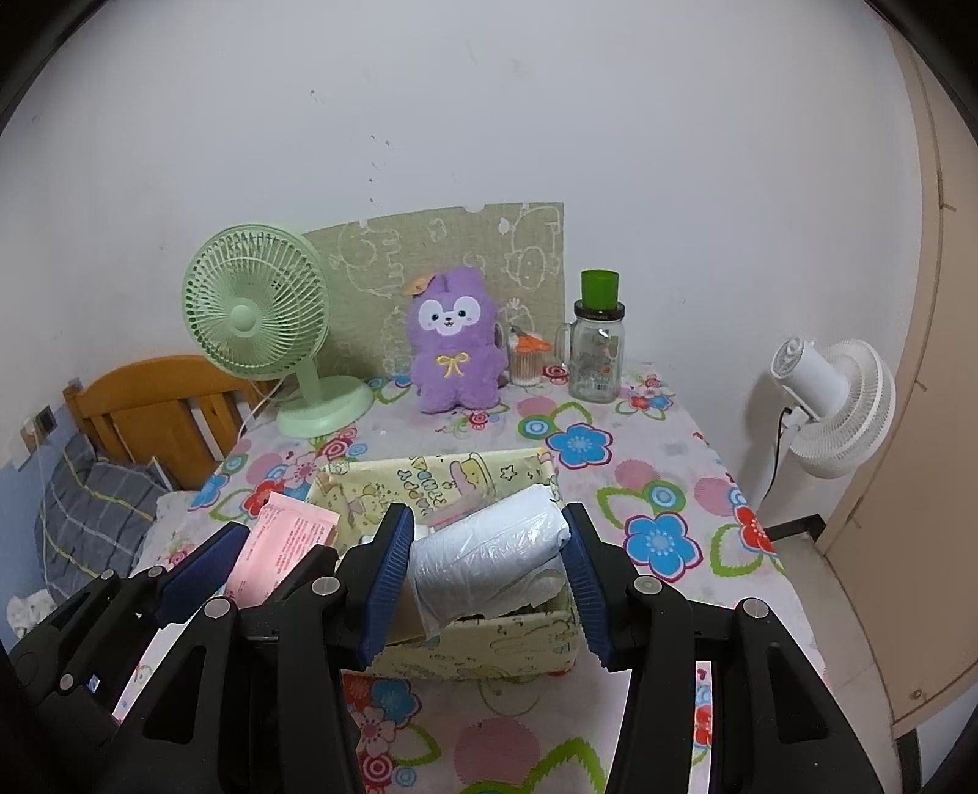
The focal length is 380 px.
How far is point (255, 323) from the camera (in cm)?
38.0
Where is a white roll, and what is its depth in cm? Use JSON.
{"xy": [483, 564], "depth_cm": 10.5}
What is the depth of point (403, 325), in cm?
62.3
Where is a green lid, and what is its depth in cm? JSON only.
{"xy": [599, 285], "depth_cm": 45.3}
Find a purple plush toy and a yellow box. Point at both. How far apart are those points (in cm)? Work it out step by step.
Purple plush toy: at (456, 367), depth: about 51.7 cm
Yellow box: at (535, 641), depth: about 18.4 cm
Difference in the image plane: about 20.7 cm
Depth difference = 51.7 - 18.4 = 33.3 cm
Distance = sqrt(difference in the image plane^2 + depth difference^2) = sqrt(20.7^2 + 33.3^2) = 39.2 cm
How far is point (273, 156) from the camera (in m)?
0.443
